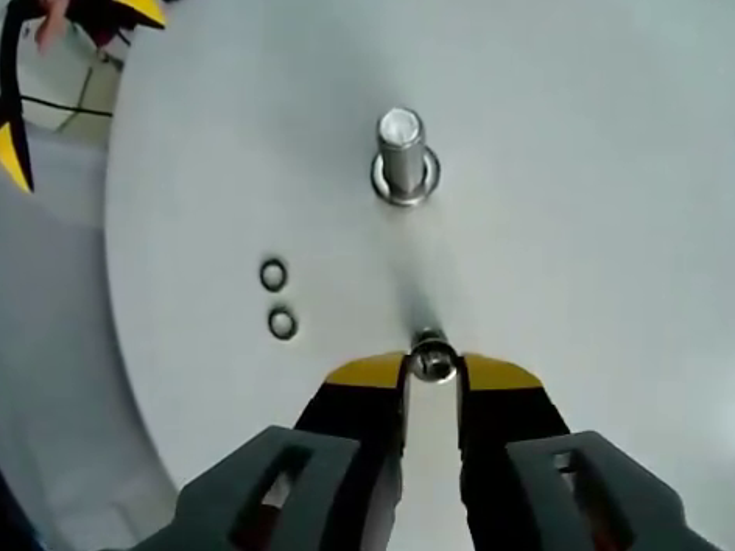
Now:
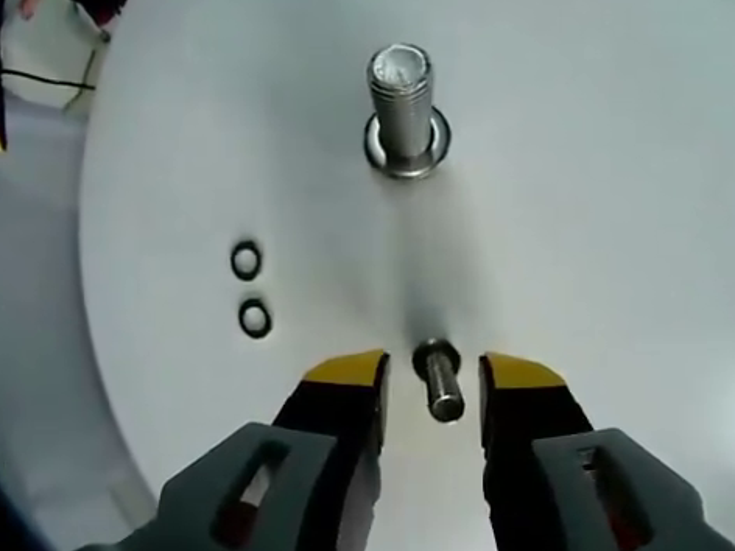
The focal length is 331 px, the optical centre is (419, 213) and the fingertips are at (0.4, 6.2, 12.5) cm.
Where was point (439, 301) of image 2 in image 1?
[439, 308]
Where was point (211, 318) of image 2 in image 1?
[241, 325]
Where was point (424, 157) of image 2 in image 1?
[419, 189]
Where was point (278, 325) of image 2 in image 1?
[303, 328]
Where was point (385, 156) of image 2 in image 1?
[388, 187]
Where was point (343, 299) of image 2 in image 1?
[360, 307]
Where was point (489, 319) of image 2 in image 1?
[479, 324]
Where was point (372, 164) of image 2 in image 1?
[377, 192]
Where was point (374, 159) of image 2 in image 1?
[378, 189]
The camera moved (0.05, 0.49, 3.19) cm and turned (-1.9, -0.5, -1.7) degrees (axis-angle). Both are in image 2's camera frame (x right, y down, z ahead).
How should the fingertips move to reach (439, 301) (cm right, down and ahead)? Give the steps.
In image 1: (439, 308)
Lens distortion: small
Without the rotation = (439, 308) rotated by (1.9, 0.5, 1.7) degrees = (439, 297)
Shift in y = 297 - 301 = -4 px, too small to triangulate
Estimated depth ≈ 13.9 cm
Right of the camera = (x - centre x) × depth / focal length = (439 - 419) × 13.9 / 331 = 0.8 cm
Down from the camera = (y - centre y) × depth / focal length = (301 - 213) × 13.9 / 331 = 3.7 cm
Offset = (right, down, depth) - fingertips = (0.8, 3.7, 13.9) - (0.4, 6.2, 12.5) = (0.4, -2.5, 1.4) cm
Would closing now pinch that exact spot? no
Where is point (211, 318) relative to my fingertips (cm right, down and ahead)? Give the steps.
In image 1: (241, 325)
Lens distortion: too large to triangulate
Estimated depth ≈ 13.6 cm
Right of the camera ≈ -10.4 cm
Down from the camera ≈ 5.2 cm
Offset = (right, down, depth) - fingertips = (-10.4, 5.2, 13.6) - (0.4, 6.2, 12.5) = (-10.8, -1.0, 1.1) cm
Would closing now pinch that exact spot? no
